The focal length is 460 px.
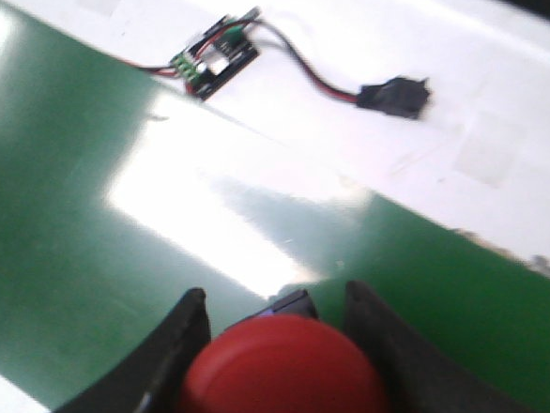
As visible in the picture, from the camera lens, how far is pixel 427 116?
0.283m

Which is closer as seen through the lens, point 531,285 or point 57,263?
point 531,285

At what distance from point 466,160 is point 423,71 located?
0.062 m

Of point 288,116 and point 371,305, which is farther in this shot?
point 288,116

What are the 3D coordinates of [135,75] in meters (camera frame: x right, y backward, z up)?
(-0.068, -0.226, 0.064)

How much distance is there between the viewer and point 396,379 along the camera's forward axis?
0.249ft

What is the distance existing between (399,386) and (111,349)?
0.534 ft

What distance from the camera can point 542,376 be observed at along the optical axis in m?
0.186

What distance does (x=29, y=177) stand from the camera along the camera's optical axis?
0.731 feet

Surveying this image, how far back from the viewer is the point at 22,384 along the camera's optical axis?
0.206 meters

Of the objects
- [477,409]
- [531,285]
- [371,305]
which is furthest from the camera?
[531,285]

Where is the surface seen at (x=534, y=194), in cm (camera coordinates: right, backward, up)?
(14.9, -26.8, 0.7)

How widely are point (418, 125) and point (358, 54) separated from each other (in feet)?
0.196

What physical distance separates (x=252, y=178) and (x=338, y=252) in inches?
2.00

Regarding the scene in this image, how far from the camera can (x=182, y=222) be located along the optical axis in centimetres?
21.1

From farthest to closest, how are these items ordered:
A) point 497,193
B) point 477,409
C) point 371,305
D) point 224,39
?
point 224,39 > point 497,193 > point 371,305 > point 477,409

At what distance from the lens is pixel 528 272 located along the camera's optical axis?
19.2 cm

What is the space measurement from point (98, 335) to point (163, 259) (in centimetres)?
4.3

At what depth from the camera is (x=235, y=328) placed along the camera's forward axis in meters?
0.088

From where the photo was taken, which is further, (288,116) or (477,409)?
(288,116)

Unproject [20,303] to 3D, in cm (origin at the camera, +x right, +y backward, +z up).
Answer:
(-11.6, -21.2, -4.4)

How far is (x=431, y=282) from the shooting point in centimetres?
19.5

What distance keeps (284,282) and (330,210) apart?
38 mm
